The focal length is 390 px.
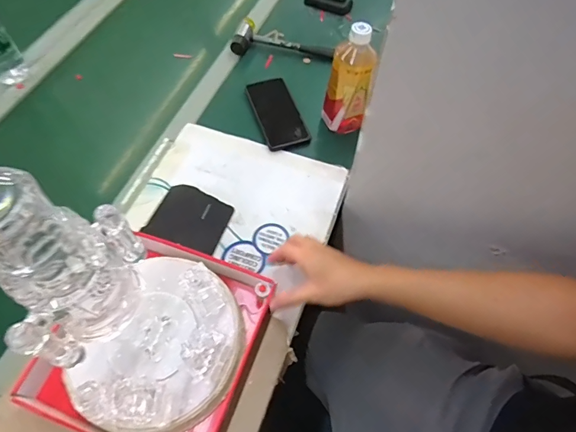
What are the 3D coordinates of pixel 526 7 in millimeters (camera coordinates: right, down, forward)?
(223, -195, 368)

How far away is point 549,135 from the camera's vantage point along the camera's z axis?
18.39 inches

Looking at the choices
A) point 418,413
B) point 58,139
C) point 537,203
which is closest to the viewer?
point 418,413

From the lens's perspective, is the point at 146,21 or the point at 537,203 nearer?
the point at 537,203

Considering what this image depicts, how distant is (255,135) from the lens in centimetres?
70.1

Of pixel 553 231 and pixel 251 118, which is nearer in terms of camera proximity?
pixel 553 231

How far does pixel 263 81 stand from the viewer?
2.501 ft

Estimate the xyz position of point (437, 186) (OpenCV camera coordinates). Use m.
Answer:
(0.250, -0.050, 0.658)

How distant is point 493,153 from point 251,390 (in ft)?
1.507

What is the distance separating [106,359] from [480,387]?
0.433m

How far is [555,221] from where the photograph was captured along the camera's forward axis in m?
0.543

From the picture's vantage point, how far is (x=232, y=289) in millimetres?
551

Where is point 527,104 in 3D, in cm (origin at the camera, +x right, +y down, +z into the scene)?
(28.2, -13.2, 46.4)

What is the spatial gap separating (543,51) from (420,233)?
38.1 cm

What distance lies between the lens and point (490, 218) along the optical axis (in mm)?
617

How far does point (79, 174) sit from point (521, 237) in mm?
813

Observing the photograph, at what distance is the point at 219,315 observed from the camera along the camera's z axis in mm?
492

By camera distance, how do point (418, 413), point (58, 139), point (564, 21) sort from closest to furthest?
point (564, 21) → point (418, 413) → point (58, 139)

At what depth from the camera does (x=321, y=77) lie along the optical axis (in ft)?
2.556

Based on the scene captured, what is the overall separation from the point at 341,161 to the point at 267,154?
129 mm

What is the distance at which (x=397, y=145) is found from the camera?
666 mm

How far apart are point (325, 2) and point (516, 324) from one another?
772 mm

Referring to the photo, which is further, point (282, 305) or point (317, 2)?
point (317, 2)
